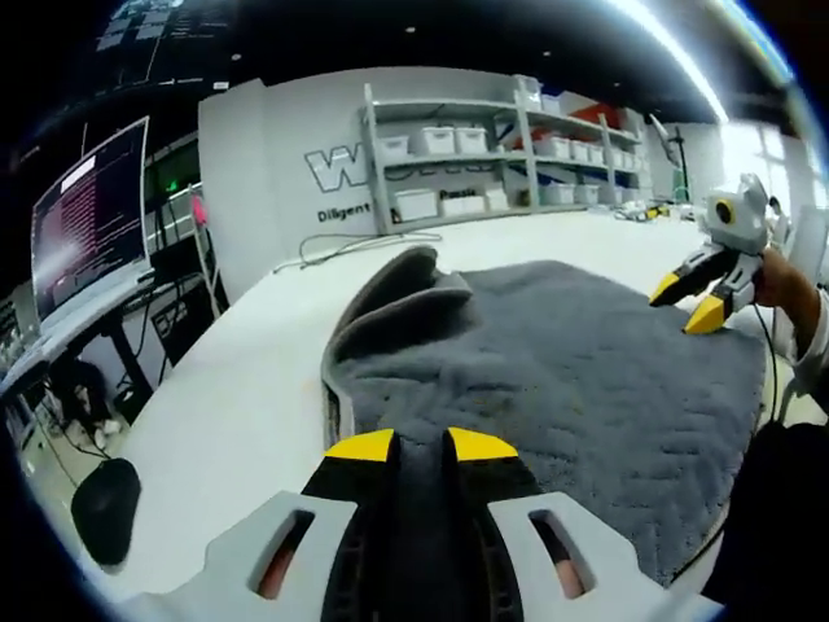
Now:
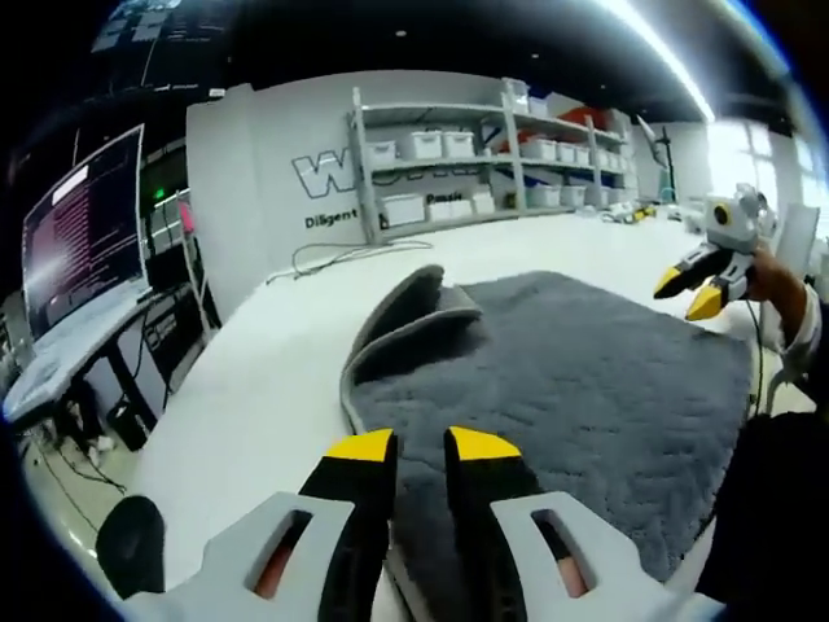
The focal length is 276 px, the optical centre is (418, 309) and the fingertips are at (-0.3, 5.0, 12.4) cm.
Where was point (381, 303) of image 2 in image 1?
[368, 280]
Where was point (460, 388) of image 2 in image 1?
[448, 368]
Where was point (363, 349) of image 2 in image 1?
[347, 326]
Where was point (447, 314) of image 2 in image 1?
[434, 293]
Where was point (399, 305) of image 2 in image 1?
[387, 284]
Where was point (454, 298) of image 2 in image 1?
[448, 282]
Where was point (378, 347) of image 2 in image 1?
[362, 324]
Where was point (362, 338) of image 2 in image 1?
[347, 316]
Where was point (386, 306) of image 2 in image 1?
[373, 283]
